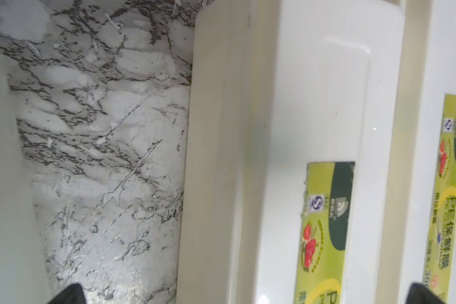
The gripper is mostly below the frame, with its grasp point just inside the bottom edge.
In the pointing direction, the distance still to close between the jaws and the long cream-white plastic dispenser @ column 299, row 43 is 5.7 cm.
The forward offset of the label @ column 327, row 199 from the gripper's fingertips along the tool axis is 4.4 cm.
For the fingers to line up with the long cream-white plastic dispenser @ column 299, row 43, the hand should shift 2.3 cm to the right.
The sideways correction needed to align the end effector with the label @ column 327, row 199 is 3.8 cm to the right.
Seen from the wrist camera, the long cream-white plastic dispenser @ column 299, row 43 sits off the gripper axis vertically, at 5.8 cm up.
